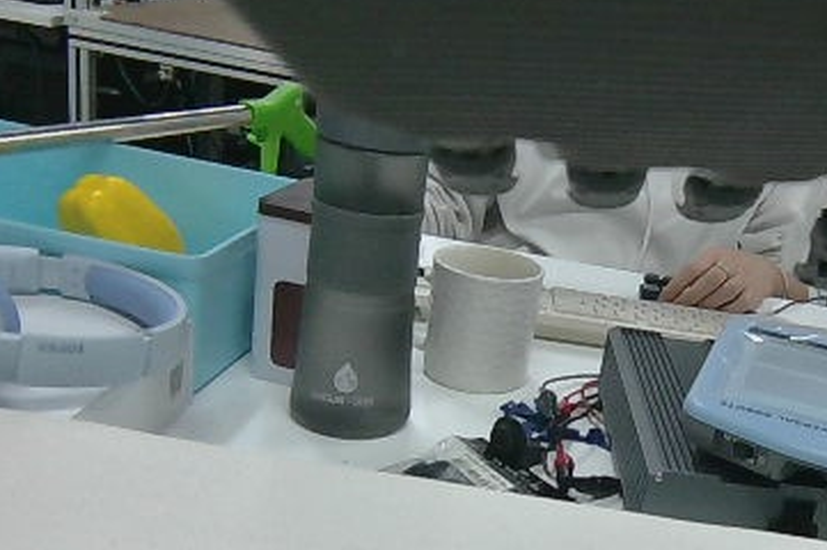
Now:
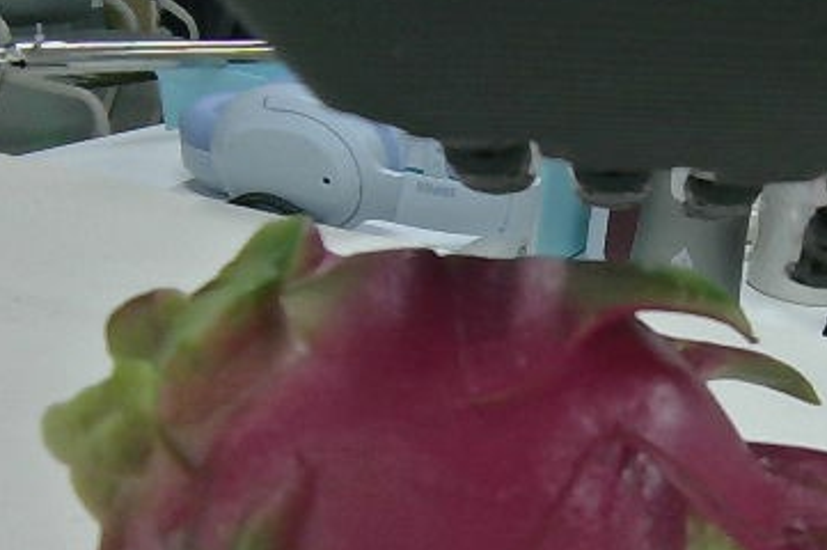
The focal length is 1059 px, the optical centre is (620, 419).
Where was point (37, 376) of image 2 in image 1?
out of view
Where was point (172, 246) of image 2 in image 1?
out of view
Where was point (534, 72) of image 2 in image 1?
on the gripper
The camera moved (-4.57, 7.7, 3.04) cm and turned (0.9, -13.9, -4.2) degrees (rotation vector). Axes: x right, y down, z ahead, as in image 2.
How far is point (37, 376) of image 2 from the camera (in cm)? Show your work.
In image 1: out of view, so can't triangulate
Depth by eye ≈ 35.0 cm
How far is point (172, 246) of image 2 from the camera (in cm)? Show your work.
In image 1: out of view, so can't triangulate
Depth by eye ≈ 47.5 cm
